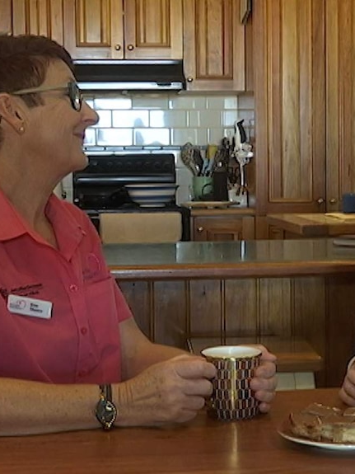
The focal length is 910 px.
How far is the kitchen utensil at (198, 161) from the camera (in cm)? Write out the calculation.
Edges: (196, 147), (200, 175)
Actual span ≈ 17.6 cm
Apparent span = √((200 - 196)² + (175 - 147)²) = 28 px
Distance = focal length · actual span / apparent span = 910 · 17.6 / 28 = 572.0 cm
